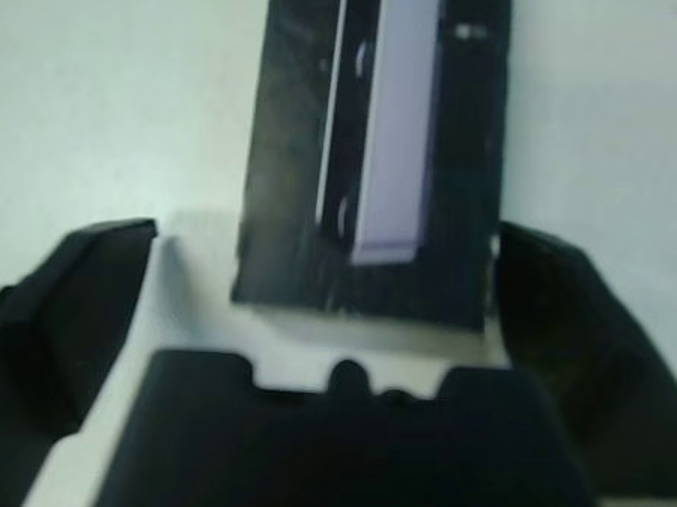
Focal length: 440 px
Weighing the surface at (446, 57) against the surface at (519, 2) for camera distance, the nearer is the surface at (446, 57).
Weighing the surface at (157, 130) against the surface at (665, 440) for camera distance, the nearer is the surface at (665, 440).
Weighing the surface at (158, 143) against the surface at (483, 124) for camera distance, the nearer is the surface at (483, 124).
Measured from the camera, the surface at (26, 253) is 12.6 cm away.
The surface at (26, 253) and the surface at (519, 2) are 16.8 cm apart.
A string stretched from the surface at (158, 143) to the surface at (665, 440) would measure 13.7 cm.
